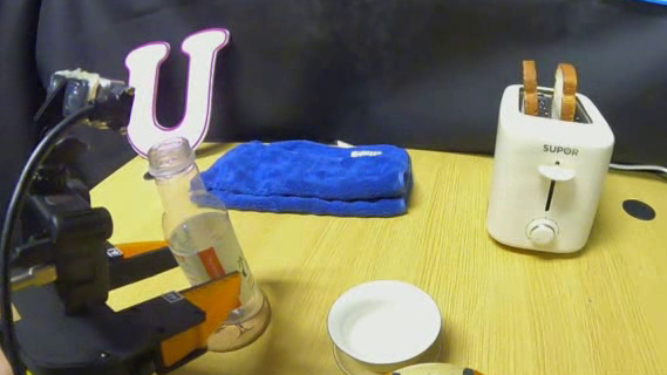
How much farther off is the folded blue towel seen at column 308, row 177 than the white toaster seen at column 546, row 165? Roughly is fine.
25 cm.

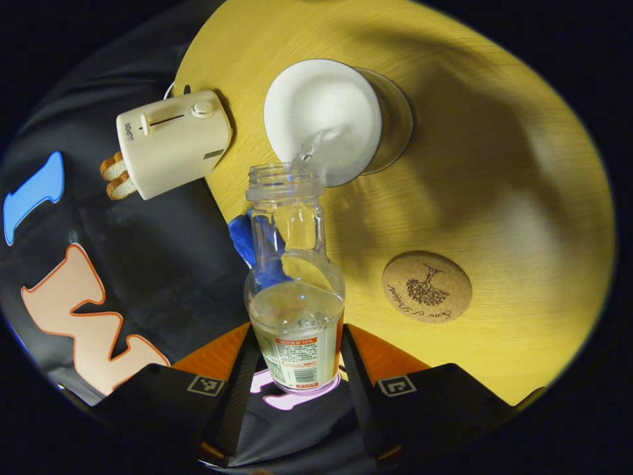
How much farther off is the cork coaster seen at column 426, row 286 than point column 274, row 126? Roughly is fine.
3 cm.

